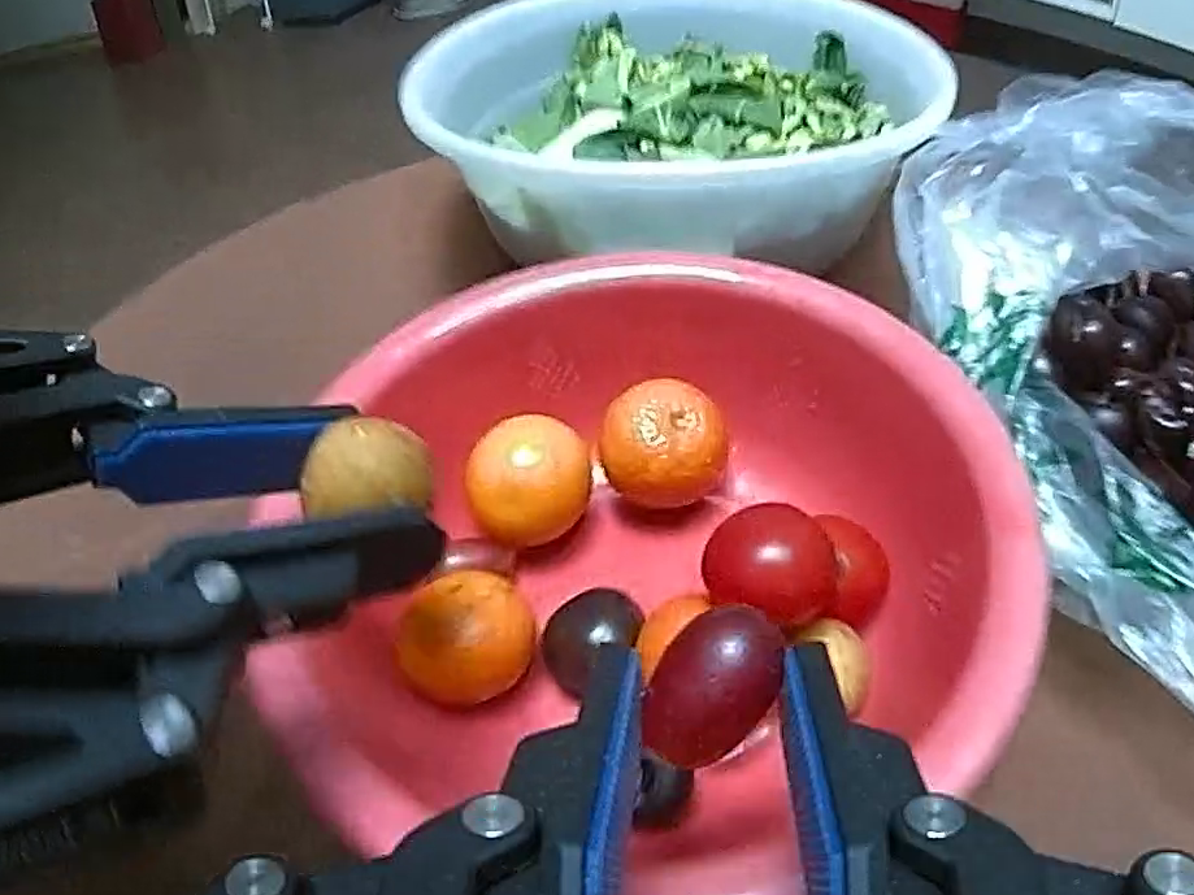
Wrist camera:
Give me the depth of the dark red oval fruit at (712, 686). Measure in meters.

0.115 m.

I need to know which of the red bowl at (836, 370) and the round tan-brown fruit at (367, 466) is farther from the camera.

The red bowl.

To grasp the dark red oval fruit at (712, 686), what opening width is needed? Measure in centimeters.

1.9 cm.

